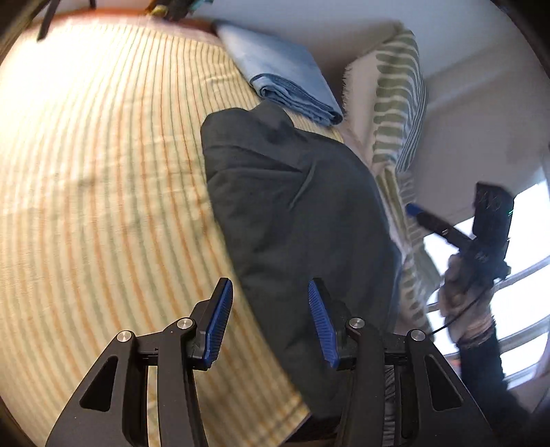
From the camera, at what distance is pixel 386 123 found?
1.590 ft

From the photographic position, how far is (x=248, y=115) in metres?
0.164

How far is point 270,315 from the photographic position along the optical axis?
128 millimetres

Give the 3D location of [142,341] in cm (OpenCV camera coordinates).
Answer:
(-5.2, 4.5, 6.4)

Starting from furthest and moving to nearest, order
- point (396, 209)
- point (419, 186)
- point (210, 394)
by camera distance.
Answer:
point (419, 186) > point (396, 209) > point (210, 394)

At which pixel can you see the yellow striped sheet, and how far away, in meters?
[102,192], 0.093 meters

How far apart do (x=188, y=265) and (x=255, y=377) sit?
0.086 meters

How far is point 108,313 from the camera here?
0.253 feet

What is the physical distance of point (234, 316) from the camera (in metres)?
0.125

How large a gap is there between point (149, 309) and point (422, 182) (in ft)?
4.441

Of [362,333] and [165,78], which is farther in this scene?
[165,78]

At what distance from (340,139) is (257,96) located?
198mm

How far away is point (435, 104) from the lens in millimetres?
709

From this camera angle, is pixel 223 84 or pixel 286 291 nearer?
pixel 286 291

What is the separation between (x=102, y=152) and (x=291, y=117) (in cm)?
24.0

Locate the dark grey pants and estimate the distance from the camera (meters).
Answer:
(295, 226), 0.153 meters

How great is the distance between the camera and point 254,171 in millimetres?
145

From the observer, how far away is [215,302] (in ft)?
0.295

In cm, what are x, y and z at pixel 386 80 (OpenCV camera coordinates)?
(32.1, -41.7, 43.4)
